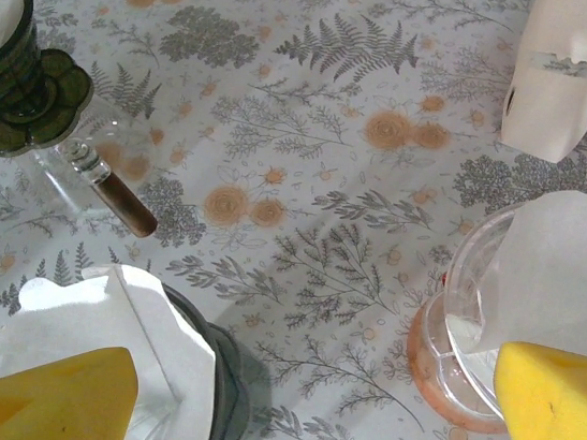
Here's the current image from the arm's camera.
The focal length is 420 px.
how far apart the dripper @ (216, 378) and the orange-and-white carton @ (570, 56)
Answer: 329mm
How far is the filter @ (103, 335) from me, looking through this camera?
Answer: 202mm
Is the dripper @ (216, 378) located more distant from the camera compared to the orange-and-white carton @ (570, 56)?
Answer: Nope
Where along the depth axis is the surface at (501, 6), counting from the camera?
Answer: 451mm
